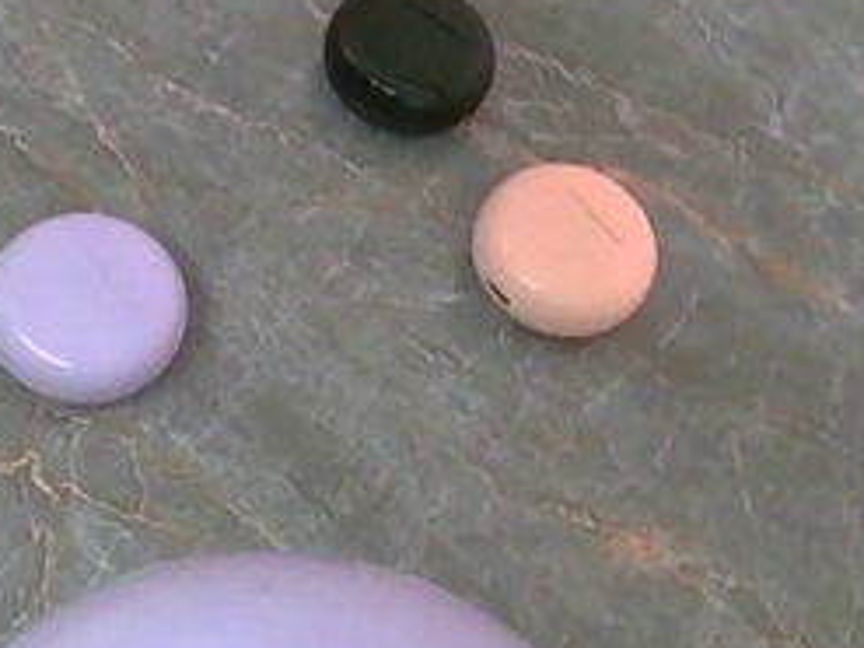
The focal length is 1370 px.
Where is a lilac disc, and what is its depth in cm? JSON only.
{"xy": [85, 306], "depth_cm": 32.9}
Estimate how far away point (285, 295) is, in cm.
36.0
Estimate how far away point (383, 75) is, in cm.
37.8
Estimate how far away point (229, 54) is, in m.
0.397
